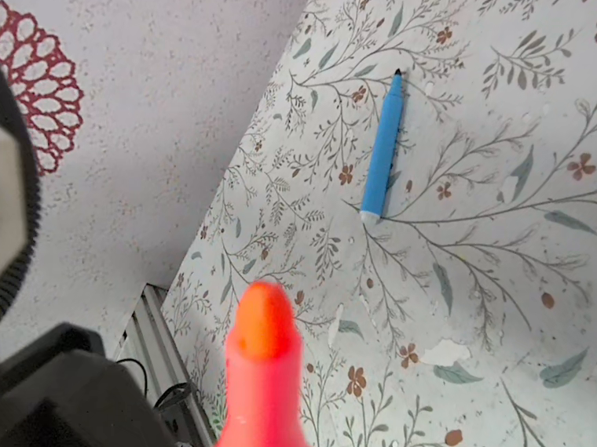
In camera coordinates, pixel (552, 47) has a depth of 0.33 meters.
Of pixel (334, 226) and pixel (225, 70), the more distant from the viewpoint is pixel (225, 70).
In this image, the depth of pixel (362, 254) is roughly 0.40 meters.
As the crow flies, pixel (334, 226) to pixel (530, 194) is 0.17 meters.
Pixel (27, 434) appears at a camera distance of 0.12 meters.
The nearer to the camera, of pixel (530, 194) and pixel (173, 84), is pixel (530, 194).
